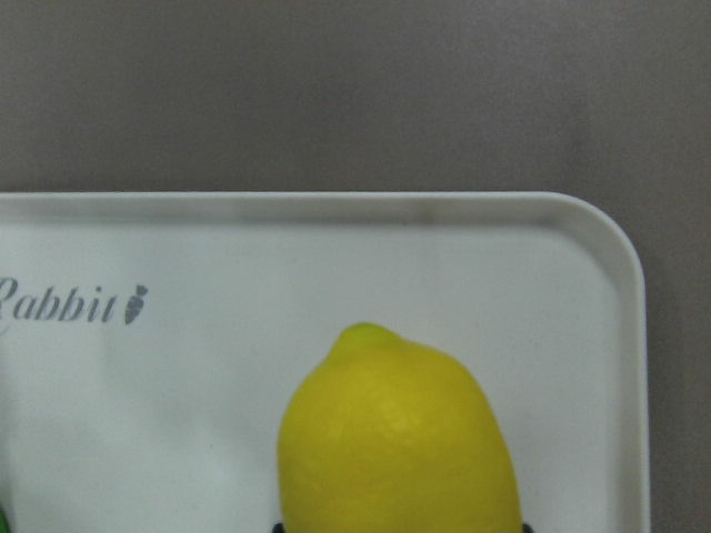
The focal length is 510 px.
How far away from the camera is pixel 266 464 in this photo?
202 millimetres

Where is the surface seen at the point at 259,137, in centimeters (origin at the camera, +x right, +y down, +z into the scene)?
(-4.1, -5.4, 21.7)

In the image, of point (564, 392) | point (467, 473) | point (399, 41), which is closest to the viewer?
point (467, 473)

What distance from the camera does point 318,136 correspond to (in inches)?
8.39

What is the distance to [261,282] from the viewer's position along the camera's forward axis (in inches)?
8.23

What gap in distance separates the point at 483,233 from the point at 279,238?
0.267 feet

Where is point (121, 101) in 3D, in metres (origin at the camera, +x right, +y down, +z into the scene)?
(-0.104, -0.072, 0.228)

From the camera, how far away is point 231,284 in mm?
211

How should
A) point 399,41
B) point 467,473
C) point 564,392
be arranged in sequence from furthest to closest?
point 399,41, point 564,392, point 467,473

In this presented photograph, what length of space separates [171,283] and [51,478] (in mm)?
95

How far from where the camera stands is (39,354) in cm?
21.9

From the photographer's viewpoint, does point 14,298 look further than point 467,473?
Yes

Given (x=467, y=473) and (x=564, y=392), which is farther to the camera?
(x=564, y=392)

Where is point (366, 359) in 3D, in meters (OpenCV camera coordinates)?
(0.003, 0.029, 0.158)

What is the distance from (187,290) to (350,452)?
109mm

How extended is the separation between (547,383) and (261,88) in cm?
16.6

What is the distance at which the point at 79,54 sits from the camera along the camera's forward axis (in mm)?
233

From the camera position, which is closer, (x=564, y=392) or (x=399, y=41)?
(x=564, y=392)

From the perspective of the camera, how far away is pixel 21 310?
22.3 cm

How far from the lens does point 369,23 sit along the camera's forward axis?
0.215m

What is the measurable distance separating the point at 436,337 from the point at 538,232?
0.056 metres

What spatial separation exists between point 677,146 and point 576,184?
0.040 m

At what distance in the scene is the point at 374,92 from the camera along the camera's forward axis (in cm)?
21.1
